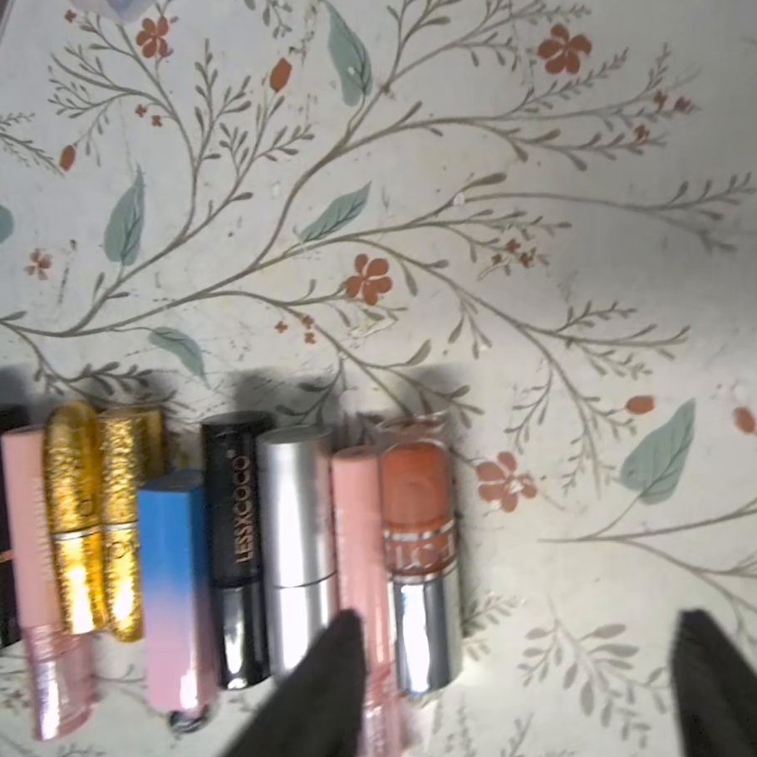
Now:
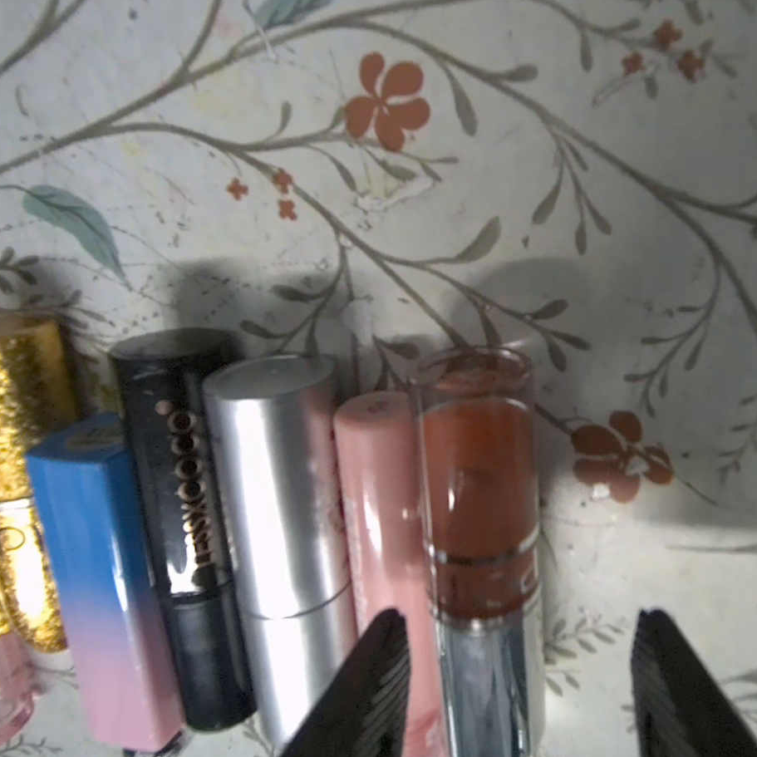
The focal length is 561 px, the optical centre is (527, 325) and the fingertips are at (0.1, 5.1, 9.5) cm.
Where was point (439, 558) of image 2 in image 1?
[393, 539]
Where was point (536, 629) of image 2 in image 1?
[451, 592]
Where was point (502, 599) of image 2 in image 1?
[431, 562]
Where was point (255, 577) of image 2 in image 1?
[279, 561]
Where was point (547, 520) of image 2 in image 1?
[463, 526]
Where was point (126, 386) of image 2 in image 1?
[210, 441]
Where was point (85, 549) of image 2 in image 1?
[169, 552]
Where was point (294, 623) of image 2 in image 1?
[301, 591]
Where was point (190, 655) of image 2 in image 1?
[227, 630]
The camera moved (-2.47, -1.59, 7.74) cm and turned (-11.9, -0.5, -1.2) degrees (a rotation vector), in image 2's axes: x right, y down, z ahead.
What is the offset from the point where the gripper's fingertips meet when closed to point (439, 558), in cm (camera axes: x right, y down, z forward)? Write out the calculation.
In image 1: (393, 539)
Lens distortion: small
Corrected for the turn = (393, 539) rotated by (11.9, 0.5, 1.2) degrees = (402, 411)
Disparity in y = 411 − 558 = -147 px
Pixels from centre = 411 − 325 = 86 px
Depth = (focal length × move down − pixels from centre × move ahead) / disparity = (561 × (-1.59) − 86 × 7.74) / (-147) = (-891.99 − 665.64) / (-147) = -1557.63 / (-147) = 10.6 cm
Right of the camera ≈ -1.7 cm
Down from the camera ≈ 4.1 cm
From the fingertips = (right, down, depth) − fingertips = (-1.7, 4.1, 10.6) − (0.1, 5.1, 9.5) = (-1.8, -1.0, 1.1) cm
Would closing now pinch that exact spot? maybe
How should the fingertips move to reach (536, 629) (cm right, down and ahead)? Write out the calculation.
In image 1: (451, 592)
Lens distortion: small
Corrected for the turn = (451, 592) rotated by (11.9, 0.5, 1.2) degrees = (457, 459)
Disparity in y = 459 − 629 = -170 px
Pixels from centre = 459 − 325 = 134 px
Depth = (focal length × move down − pixels from centre × move ahead) / disparity = (561 × (-1.59) − 134 × 7.74) / (-170) = (-891.99 − 1037.16) / (-170) = -1929.15 / (-170) = 11.3 cm
Right of the camera ≈ 0.2 cm
Down from the camera ≈ 5.7 cm
From the fingertips = (right, down, depth) − fingertips = (0.2, 5.7, 11.3) − (0.1, 5.1, 9.5) = (0.1, 0.6, 1.8) cm
Would closing now pinch that exact spot? maybe
